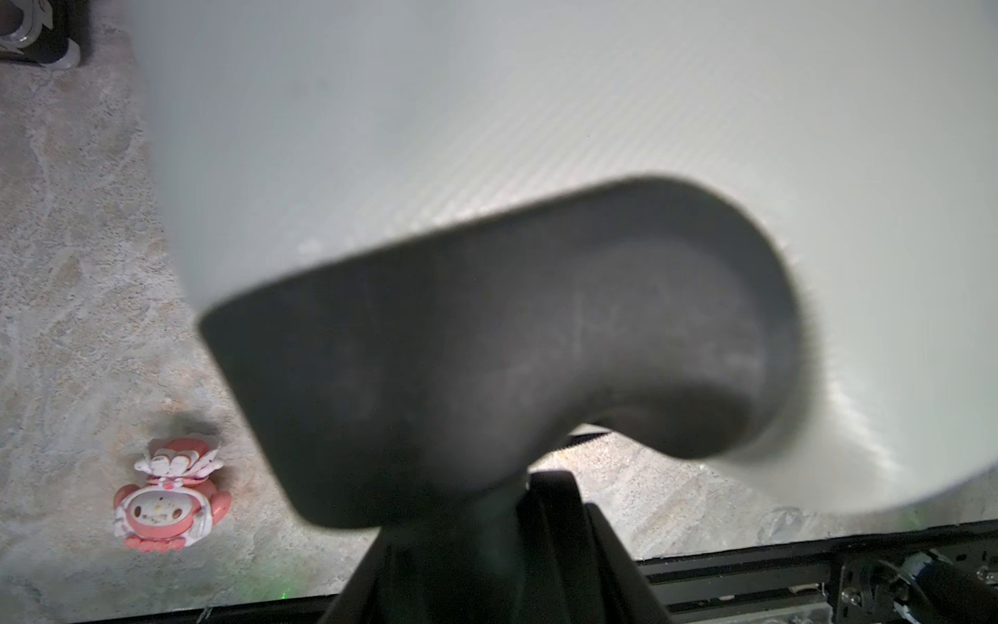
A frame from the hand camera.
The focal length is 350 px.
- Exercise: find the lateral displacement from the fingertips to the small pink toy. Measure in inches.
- My estimate is 7.6 inches to the left.
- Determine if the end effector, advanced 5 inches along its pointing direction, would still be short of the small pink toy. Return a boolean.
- false
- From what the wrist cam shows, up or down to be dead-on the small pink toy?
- Needs to go down.
